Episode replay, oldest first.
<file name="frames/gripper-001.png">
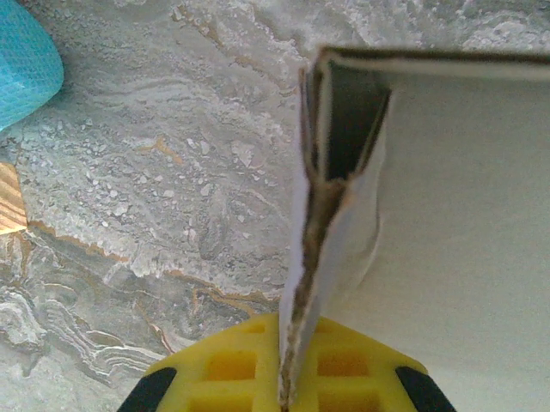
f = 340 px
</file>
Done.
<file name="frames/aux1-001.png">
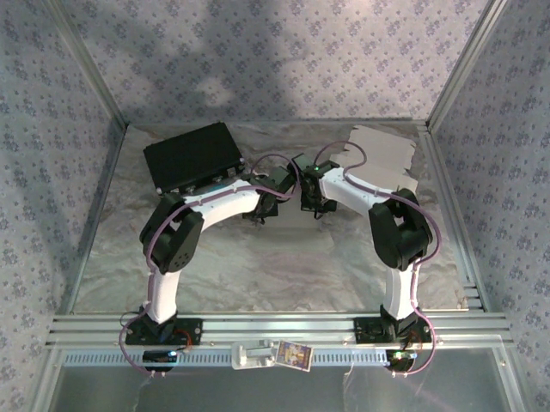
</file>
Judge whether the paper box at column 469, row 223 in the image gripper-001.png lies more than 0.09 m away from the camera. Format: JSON {"value": true}
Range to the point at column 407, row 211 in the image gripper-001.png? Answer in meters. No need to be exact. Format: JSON {"value_m": 0.12}
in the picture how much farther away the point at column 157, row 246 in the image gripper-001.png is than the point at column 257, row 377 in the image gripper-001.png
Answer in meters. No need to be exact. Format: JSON {"value_m": 0.08}
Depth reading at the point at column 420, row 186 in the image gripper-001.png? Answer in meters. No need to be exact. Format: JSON {"value_m": 0.12}
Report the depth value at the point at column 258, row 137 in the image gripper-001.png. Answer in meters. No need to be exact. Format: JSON {"value_m": 0.13}
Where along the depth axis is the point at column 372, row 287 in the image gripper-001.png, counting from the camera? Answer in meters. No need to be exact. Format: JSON {"value_m": 0.12}
